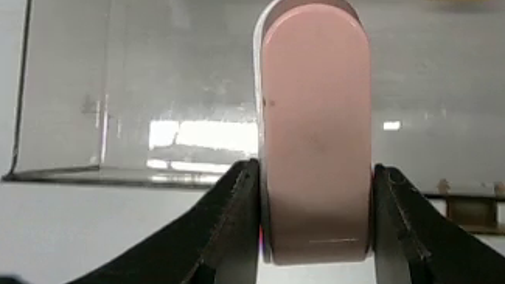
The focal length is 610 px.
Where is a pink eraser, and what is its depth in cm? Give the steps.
Pixel: (314, 118)
Edges: (257, 127), (371, 126)
Size in pixels = √((371 − 257)² + (127 − 126)²) = 114 px
Real size ≈ 2.4 cm
Distance from the camera = focal length × real size ÷ size in pixels = 610 × 2.4 ÷ 114 = 12.8 cm
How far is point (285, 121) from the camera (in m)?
0.130
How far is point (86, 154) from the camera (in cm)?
36.9
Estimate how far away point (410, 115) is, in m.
0.352
